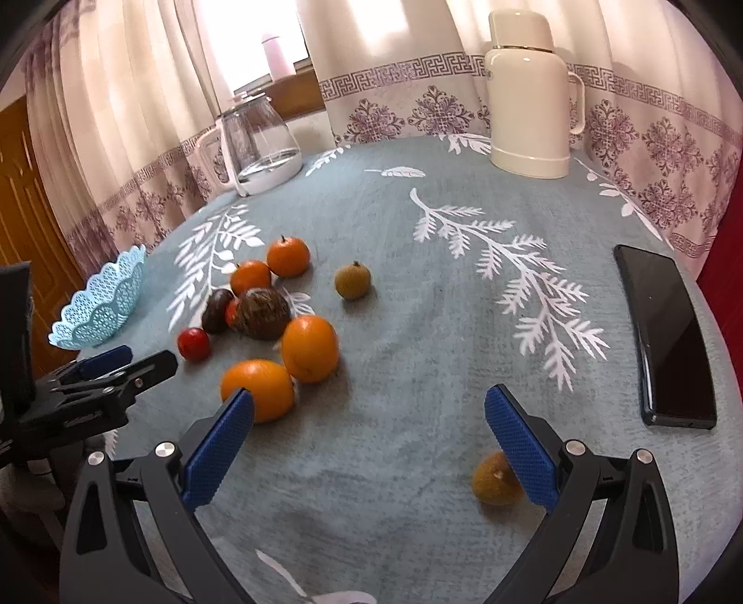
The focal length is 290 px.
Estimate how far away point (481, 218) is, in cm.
25.7
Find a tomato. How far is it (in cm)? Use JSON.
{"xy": [194, 347], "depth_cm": 19.9}
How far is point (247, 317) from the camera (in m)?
0.19
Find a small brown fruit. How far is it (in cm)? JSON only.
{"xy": [354, 278], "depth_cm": 20.9}
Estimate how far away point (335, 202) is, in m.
0.35
